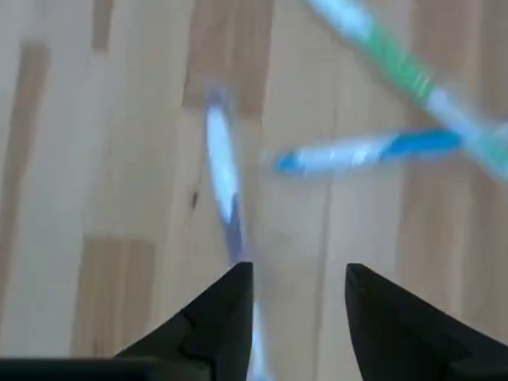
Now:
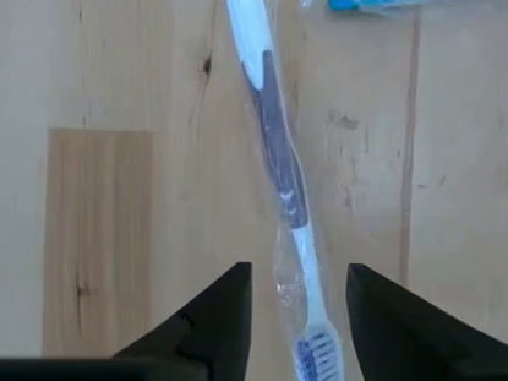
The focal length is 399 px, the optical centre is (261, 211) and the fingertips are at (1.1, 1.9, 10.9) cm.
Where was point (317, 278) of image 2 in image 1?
[260, 343]
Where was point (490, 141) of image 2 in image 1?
[374, 252]
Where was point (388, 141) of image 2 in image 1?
[311, 250]
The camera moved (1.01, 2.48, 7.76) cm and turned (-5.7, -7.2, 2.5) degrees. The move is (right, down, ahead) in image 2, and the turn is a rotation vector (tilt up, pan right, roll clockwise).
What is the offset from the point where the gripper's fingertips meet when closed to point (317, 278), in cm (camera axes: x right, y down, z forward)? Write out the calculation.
Match in image 1: (260, 343)
Lens distortion: small
Corrected for the turn = (260, 343) rotated by (5.7, 7.2, -2.5) degrees = (315, 300)
Shift in y = 300 − 278 = 22 px
Pixels from centre = 300 − 211 = 89 px
Depth = (focal length × move down − pixels from centre × move ahead) / shift = (399 × 2.48 − 89 × 7.76) / 22 = (989.52 − 690.64) / 22 = 298.88 / 22 = 13.6 cm
Right of the camera = (x − centre x) × depth / focal length = (317 − 261) × 13.6 / 399 = 1.9 cm
Down from the camera = (y − centre y) × depth / focal length = (278 − 211) × 13.6 / 399 = 2.3 cm
From the fingertips = (right, down, depth) − fingertips = (1.9, 2.3, 13.6) − (1.1, 1.9, 10.9) = (0.8, 0.4, 2.7) cm
Between the fingers? no
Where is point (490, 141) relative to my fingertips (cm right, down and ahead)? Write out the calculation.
Match in image 1: (374, 252)
Lens distortion: small
Corrected for the turn = (374, 252) rotated by (5.7, 7.2, -2.5) degrees = (431, 207)
Shift in y = 207 − 141 = 66 px
Pixels from centre = 207 − 211 = -4 px
Depth = (focal length × move down − pixels from centre × move ahead) / shift = (399 × 2.48 − (-4) × 7.76) / 66 = (989.52 − (-31.04)) / 66 = 1020.56 / 66 = 15.5 cm
Right of the camera = (x − centre x) × depth / focal length = (490 − 261) × 15.5 / 399 = 8.9 cm
Down from the camera = (y − centre y) × depth / focal length = (141 − 211) × 15.5 / 399 = -2.7 cm
From the fingertips = (right, down, depth) − fingertips = (8.9, -2.7, 15.5) − (1.1, 1.9, 10.9) = (7.8, -4.6, 4.6) cm
Between the fingers? no
